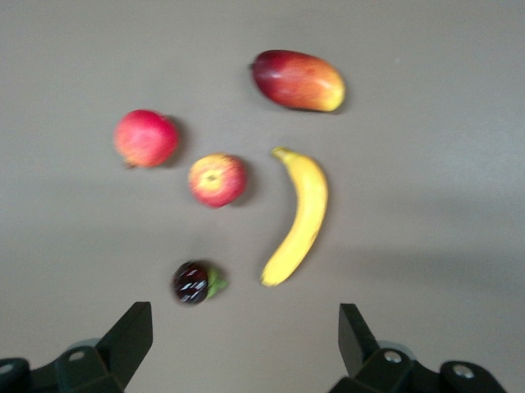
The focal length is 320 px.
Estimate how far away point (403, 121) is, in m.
0.411
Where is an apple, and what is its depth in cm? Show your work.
Pixel: (217, 176)
Edge pixels: (192, 192), (243, 166)
Size in pixels = √((243 − 192)² + (192 − 166)²) = 57 px
Real size ≈ 7.5 cm
Distance from the camera = focal length × real size ÷ size in pixels = 320 × 7.5 ÷ 57 = 42.1 cm
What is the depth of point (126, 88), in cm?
48.0
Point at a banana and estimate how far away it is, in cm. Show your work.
Pixel: (307, 176)
Edge pixels: (291, 273), (301, 154)
Size in pixels = √((301 − 291)² + (273 − 154)²) = 119 px
Real size ≈ 16.0 cm
Distance from the camera = focal length × real size ÷ size in pixels = 320 × 16.0 ÷ 119 = 43.0 cm
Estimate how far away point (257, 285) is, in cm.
47.1
